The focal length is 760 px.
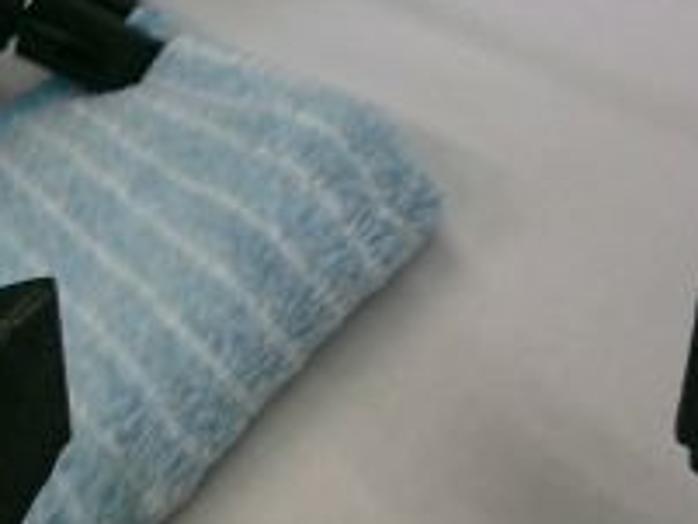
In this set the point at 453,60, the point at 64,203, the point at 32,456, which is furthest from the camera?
the point at 453,60

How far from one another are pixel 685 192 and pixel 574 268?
0.109 feet

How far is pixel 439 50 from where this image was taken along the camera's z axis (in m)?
0.230

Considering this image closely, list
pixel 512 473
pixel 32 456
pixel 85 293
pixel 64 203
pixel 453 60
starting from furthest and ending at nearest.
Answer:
pixel 453 60
pixel 64 203
pixel 85 293
pixel 512 473
pixel 32 456

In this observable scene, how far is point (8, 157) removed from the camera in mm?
218

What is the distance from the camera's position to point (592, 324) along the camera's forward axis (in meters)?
0.167

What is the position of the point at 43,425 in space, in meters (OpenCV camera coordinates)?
(-0.036, 0.019, 0.088)

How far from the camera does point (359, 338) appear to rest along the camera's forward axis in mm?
178

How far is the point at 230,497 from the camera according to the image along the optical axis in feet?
0.530

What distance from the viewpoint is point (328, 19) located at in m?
0.251

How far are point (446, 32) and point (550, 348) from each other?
0.113 m

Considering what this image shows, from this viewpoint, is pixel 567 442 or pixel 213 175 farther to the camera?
pixel 213 175

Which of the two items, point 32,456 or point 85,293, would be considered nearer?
point 32,456

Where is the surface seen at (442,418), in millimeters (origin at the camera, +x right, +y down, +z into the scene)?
(20, 33, 162)

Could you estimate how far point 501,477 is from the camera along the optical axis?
0.500 feet

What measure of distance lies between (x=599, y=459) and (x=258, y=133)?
0.355 ft

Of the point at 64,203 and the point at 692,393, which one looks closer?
the point at 692,393

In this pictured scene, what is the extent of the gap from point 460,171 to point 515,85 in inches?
1.34

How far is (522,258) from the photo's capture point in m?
0.181

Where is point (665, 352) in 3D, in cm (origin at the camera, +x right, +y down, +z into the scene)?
(6.5, 1.9, 16.1)

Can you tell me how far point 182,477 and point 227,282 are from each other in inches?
1.68

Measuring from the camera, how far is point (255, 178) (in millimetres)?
180

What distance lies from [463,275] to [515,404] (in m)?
0.035
